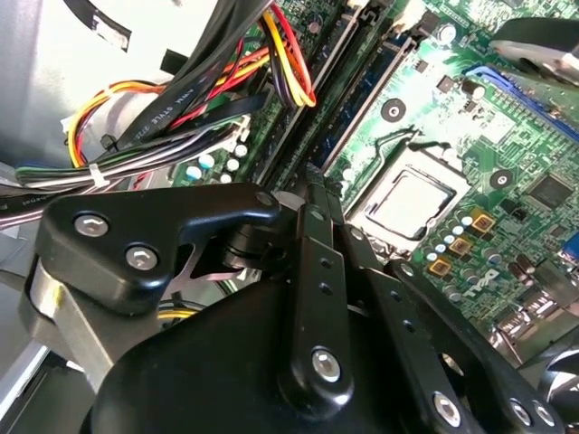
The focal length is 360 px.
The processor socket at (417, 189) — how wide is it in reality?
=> approximately 5.4 centimeters
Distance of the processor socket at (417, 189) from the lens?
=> approximately 19.0 centimeters
